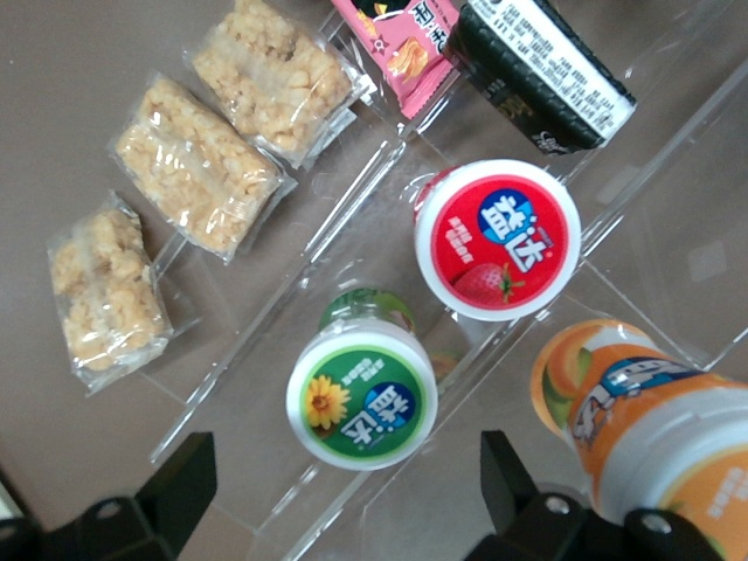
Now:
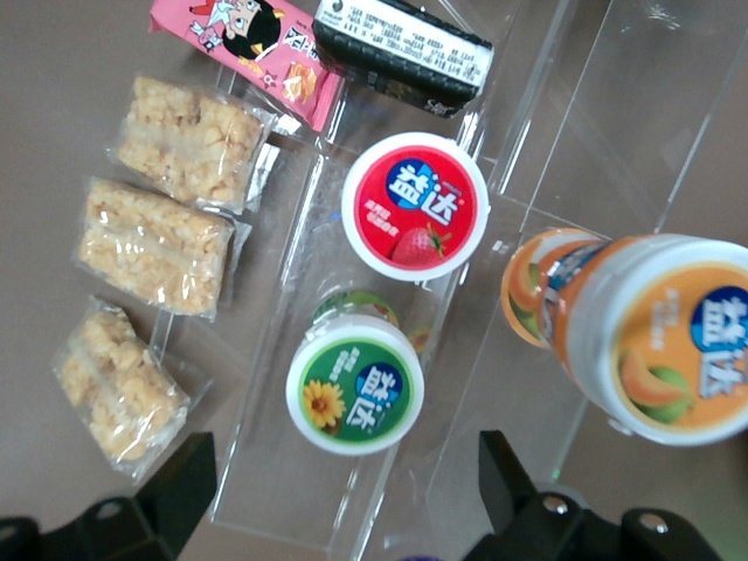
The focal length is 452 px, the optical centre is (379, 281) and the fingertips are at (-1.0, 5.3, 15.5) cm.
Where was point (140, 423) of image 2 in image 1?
[116, 338]
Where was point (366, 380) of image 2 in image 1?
[378, 396]
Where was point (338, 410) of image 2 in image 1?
[337, 415]
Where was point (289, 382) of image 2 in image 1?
[298, 369]
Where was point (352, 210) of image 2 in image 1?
[433, 220]
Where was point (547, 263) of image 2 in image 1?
[603, 357]
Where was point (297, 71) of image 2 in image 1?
[411, 48]
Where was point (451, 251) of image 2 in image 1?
[517, 301]
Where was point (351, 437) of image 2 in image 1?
[339, 447]
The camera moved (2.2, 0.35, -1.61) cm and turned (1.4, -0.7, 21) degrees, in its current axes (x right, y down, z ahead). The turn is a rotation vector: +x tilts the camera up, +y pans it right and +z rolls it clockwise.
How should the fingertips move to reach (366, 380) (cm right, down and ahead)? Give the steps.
Match in image 1: (378, 396)
Lens distortion: small
Corrected for the turn = (378, 396) rotated by (-1.4, 0.7, -21) degrees = (427, 399)
Parallax in x = 427 - 366 = 61 px
Pixels from centre = 427 - 379 = 48 px
Depth = (focal length * move right - pixels from centre * move ahead) / parallax = (452 * 2.2 - 48 * (-1.61)) / 61 = (994.4 - (-77.28)) / 61 = 1071.68 / 61 = 17.6 cm
Right of the camera = (x - centre x) * depth / focal length = (366 - 379) * 17.6 / 452 = -0.5 cm
Down from the camera = (y - centre y) * depth / focal length = (380 - 281) * 17.6 / 452 = 3.9 cm
From the fingertips = (right, down, depth) - fingertips = (-0.5, 3.9, 17.6) - (-1.0, 5.3, 15.5) = (0.5, -1.4, 2.1) cm
Between the fingers? no
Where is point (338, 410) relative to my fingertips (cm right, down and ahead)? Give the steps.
Match in image 1: (337, 415)
Lens distortion: small
Corrected for the turn = (337, 415) rotated by (-1.4, 0.7, -21) degrees = (395, 432)
Parallax in x = 395 - 338 = 57 px
Pixels from centre = 395 - 379 = 16 px
Depth = (focal length * move right - pixels from centre * move ahead) / parallax = (452 * 2.2 - 16 * (-1.61)) / 57 = (994.4 - (-25.76)) / 57 = 1020.16 / 57 = 17.9 cm
Right of the camera = (x - centre x) * depth / focal length = (338 - 379) * 17.9 / 452 = -1.6 cm
Down from the camera = (y - centre y) * depth / focal length = (410 - 281) * 17.9 / 452 = 5.1 cm
From the fingertips = (right, down, depth) - fingertips = (-1.6, 5.1, 17.9) - (-1.0, 5.3, 15.5) = (-0.6, -0.2, 2.4) cm
Between the fingers? no
